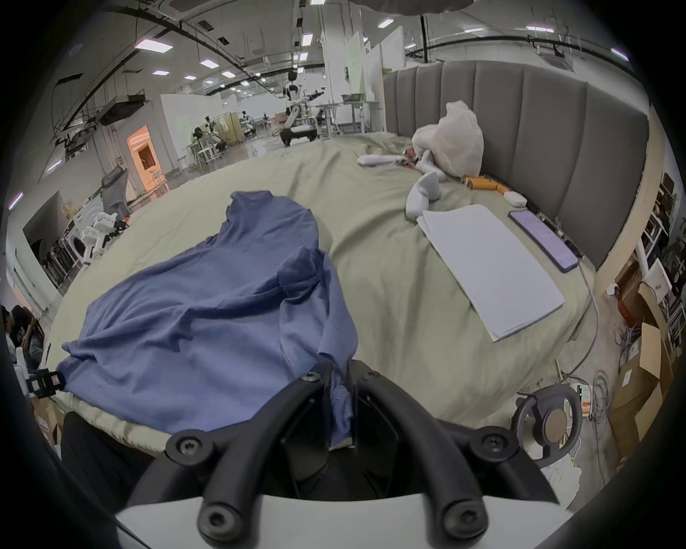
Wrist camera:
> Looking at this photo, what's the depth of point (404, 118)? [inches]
27.5 inches
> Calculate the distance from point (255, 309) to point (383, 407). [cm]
17.6 centimetres
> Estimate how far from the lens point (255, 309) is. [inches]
8.0 inches
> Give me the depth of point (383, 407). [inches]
2.5 inches
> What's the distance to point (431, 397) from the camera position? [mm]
131 millimetres
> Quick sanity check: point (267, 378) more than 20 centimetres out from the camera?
no
